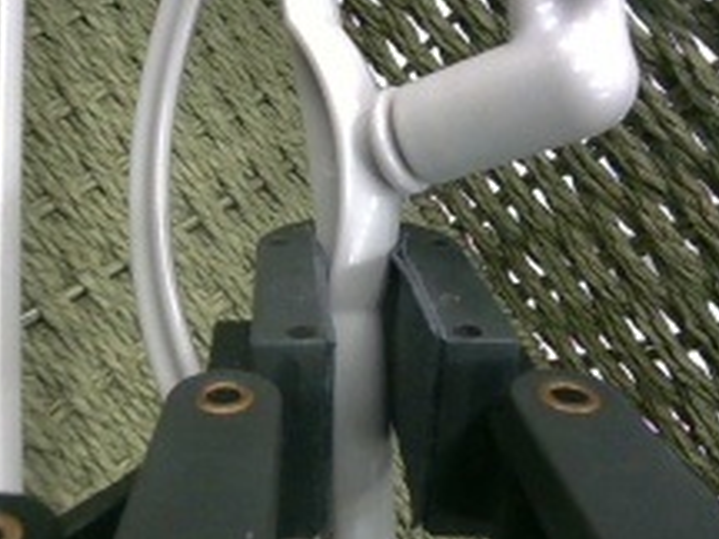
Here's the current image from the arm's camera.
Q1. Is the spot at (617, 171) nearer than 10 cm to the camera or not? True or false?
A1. false

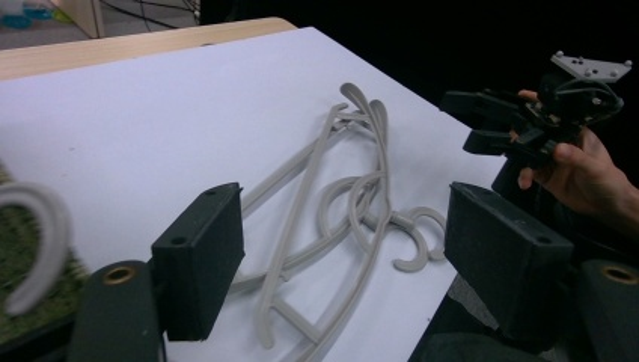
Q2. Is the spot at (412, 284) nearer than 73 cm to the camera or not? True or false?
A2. true

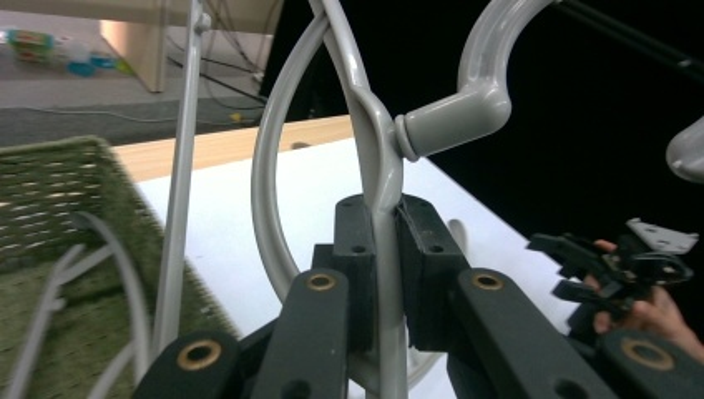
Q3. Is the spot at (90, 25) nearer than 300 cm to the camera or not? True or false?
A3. true

